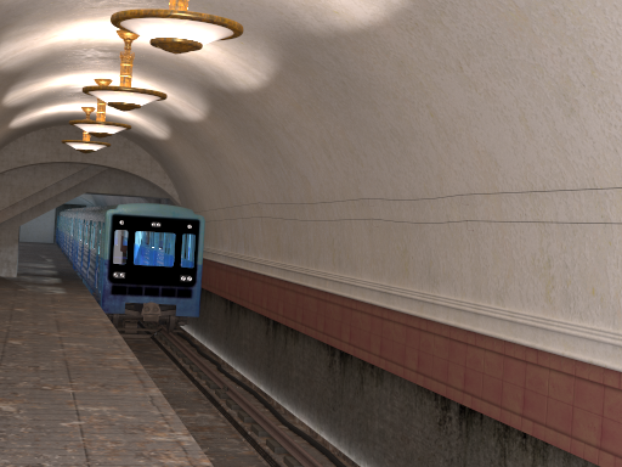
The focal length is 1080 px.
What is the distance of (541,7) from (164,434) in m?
4.64

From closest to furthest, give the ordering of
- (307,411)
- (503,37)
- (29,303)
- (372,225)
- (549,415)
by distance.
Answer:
(503,37) < (549,415) < (372,225) < (307,411) < (29,303)

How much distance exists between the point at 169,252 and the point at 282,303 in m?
7.12

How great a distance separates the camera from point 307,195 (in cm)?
1477

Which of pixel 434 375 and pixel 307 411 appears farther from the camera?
pixel 307 411

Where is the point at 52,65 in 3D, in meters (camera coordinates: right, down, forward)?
(-3.64, -2.37, 15.11)

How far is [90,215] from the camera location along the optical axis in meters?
29.2

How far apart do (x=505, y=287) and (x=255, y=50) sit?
4.50 m

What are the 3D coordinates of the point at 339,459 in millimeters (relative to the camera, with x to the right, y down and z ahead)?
(350, 2782, 13310)

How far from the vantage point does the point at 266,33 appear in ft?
36.2

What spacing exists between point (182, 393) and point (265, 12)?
9.50 metres

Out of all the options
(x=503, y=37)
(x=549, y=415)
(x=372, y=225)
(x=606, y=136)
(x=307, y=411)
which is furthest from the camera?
(x=307, y=411)

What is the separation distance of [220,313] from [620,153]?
16410 mm

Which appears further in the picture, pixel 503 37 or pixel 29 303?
pixel 29 303

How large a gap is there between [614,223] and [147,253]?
1701 centimetres

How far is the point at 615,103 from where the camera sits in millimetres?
6658

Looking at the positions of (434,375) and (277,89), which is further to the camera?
(277,89)

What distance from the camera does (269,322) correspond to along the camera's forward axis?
59.3 feet

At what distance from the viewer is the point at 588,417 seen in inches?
298

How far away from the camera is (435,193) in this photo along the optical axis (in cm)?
1017

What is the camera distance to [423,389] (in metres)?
11.0

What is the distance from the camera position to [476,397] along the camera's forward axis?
943 cm

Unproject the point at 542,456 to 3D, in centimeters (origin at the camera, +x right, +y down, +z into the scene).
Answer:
(180, 173, 840)
